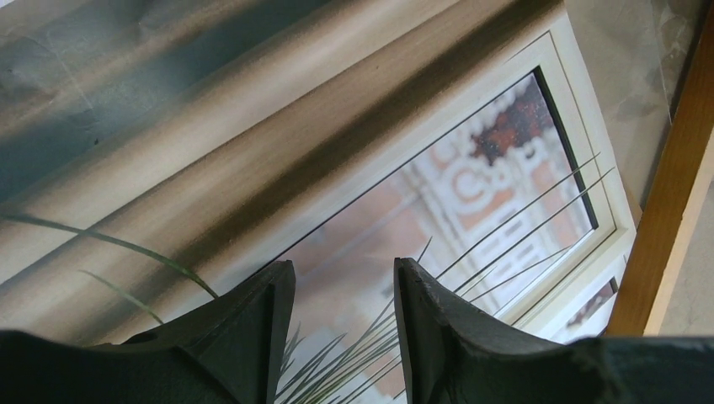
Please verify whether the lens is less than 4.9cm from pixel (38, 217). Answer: No.
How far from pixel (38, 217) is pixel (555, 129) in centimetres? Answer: 22.0
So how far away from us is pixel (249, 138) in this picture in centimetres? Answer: 13.5
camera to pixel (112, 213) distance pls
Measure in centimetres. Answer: 12.4
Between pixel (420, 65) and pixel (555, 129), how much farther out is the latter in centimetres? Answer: 3.0
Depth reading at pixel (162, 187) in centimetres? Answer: 12.8
